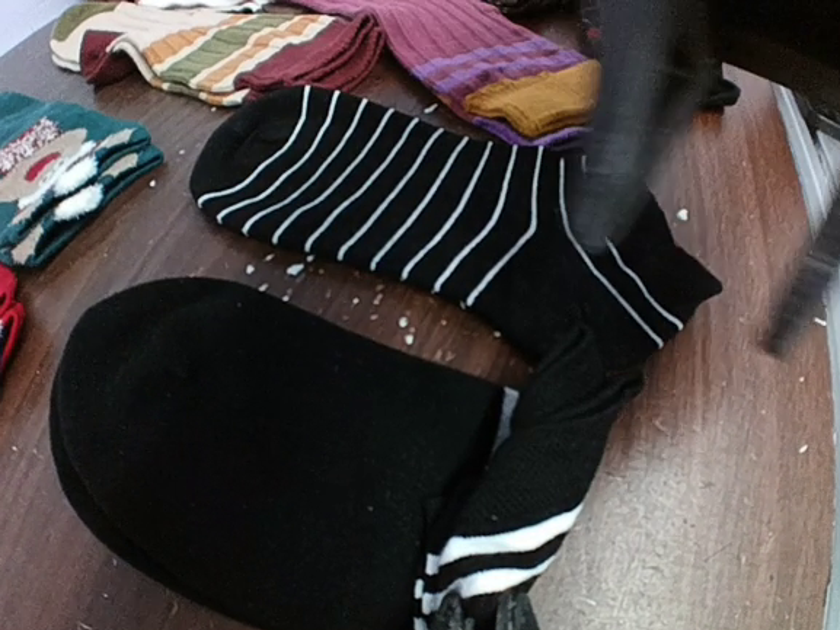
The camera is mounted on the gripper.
A robot ignoring depth compares the image sizes of the striped sock at (x=325, y=173) and the black sock at (x=312, y=479). Would it underestimate or overestimate the true size of the black sock at (x=312, y=479) relative to the striped sock at (x=325, y=173)?
Answer:
Overestimate
If a torch held at the camera lights two identical objects, which ends up lit more weakly, the black sock at (x=312, y=479) or the striped sock at (x=325, y=173)?
Answer:
The striped sock
If this photo is mirrored horizontally, which side of the tan sock at (x=545, y=102) will the striped sock at (x=325, y=173) be on, left or right?
Answer:
Right
Sweeping the striped sock at (x=325, y=173) away from the tan sock at (x=545, y=102) means moving it which way in the image, right or left?
Answer:
Left
